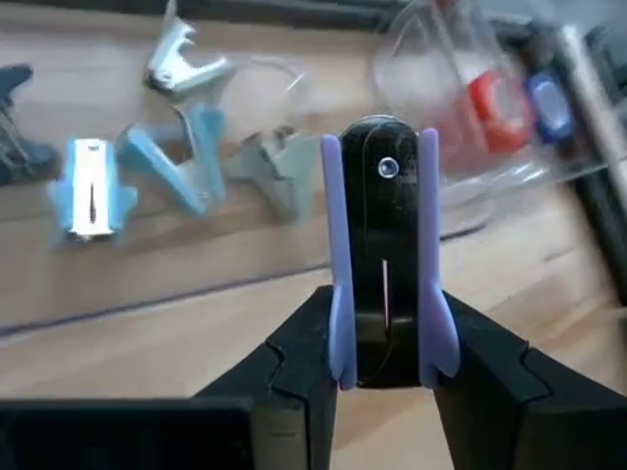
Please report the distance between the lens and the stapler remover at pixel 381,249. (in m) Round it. ~0.10 m.
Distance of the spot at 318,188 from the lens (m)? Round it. ~0.30 m.
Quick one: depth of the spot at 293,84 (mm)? ~312 mm.
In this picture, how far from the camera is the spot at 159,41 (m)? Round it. ~0.27 m.
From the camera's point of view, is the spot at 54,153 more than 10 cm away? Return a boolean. True
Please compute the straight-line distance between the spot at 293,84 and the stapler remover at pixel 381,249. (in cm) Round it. ~24 cm.
